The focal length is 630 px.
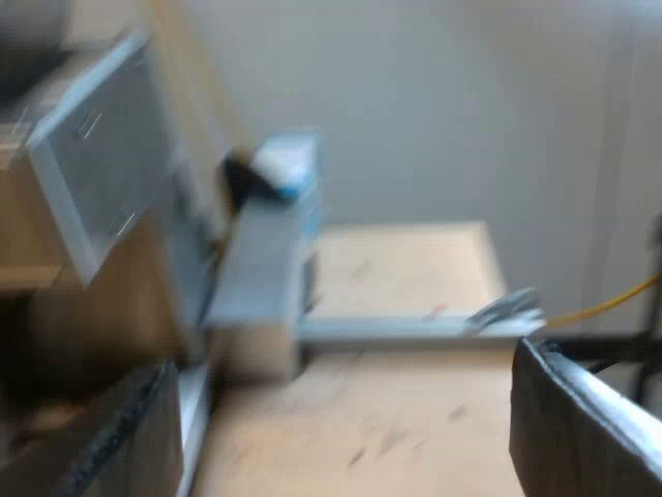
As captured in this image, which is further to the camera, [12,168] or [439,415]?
[439,415]

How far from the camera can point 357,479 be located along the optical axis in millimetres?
521

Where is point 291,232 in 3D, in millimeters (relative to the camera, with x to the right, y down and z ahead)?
(-55, -31, 712)

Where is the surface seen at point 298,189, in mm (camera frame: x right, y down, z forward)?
(-51, -85, 771)

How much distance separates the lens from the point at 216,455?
0.556 metres

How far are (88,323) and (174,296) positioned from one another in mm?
79

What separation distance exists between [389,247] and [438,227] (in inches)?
3.17

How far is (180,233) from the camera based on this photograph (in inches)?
21.60

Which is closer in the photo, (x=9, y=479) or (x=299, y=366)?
(x=9, y=479)

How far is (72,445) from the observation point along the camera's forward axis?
7.6cm

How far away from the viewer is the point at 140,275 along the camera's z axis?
515 mm

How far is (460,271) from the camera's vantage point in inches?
30.12

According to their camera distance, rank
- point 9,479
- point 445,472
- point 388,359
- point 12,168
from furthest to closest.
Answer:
point 388,359, point 445,472, point 12,168, point 9,479

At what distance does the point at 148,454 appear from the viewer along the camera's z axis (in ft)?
0.299

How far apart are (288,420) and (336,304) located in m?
0.181

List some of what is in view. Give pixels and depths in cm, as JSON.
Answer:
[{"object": "bare wooden tabletop", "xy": [414, 414], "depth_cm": 57.7}]

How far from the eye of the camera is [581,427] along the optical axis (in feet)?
0.287

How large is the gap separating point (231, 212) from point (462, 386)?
1.237 feet
